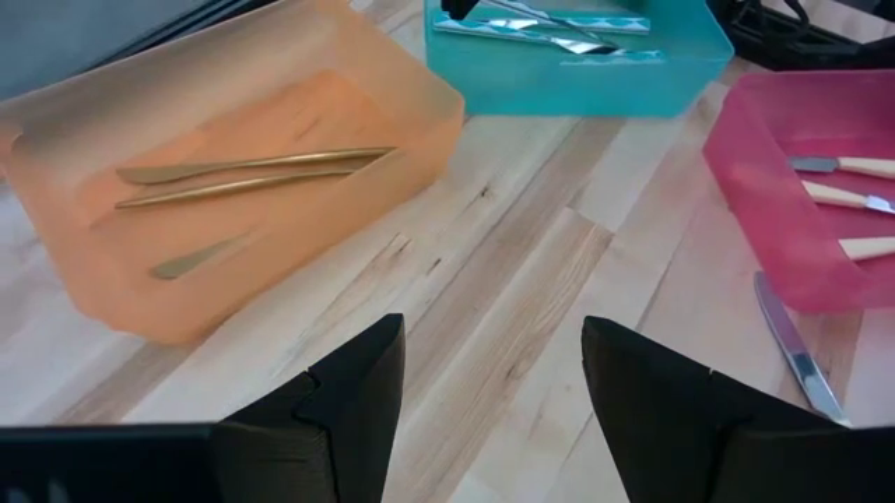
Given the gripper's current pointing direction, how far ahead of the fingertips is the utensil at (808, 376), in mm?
about 150 mm
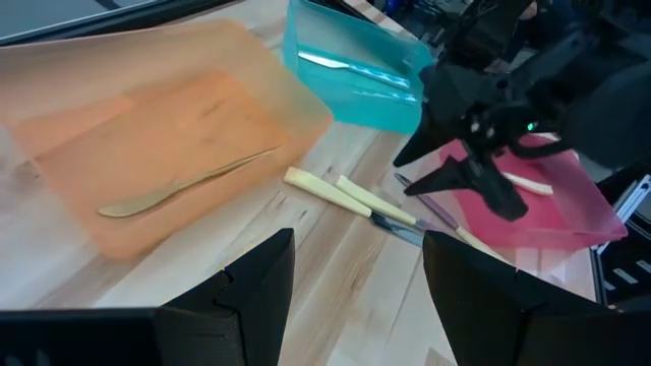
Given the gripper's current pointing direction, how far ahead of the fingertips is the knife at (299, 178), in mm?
about 257 mm
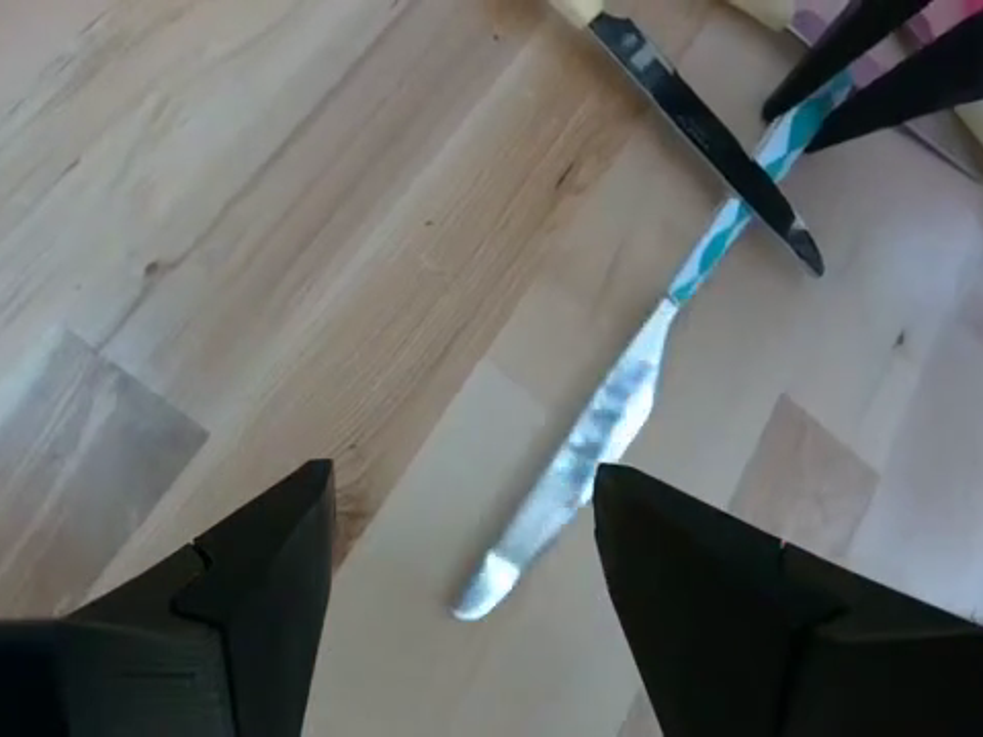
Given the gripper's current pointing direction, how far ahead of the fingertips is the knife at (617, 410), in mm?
about 78 mm
